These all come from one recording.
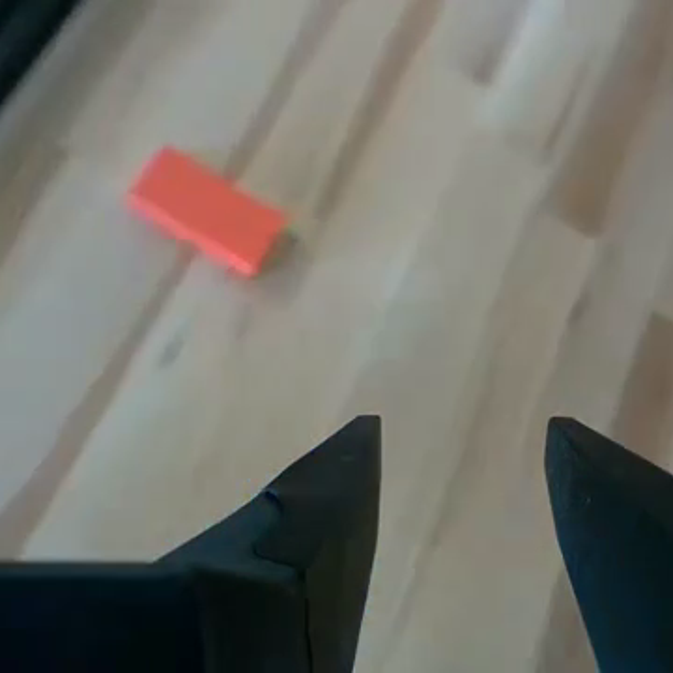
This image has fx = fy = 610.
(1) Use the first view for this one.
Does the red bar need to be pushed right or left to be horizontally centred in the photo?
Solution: right
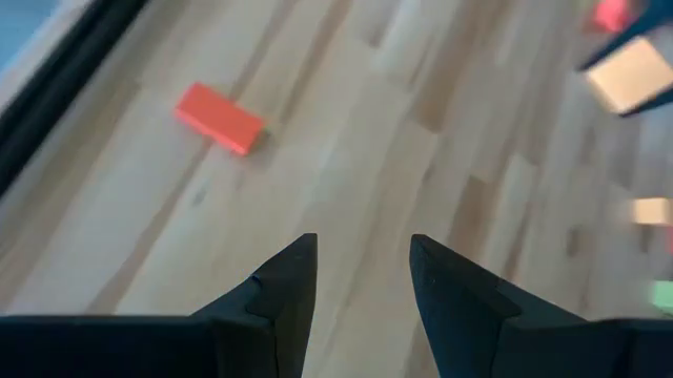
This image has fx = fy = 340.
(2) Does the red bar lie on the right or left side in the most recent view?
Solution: left
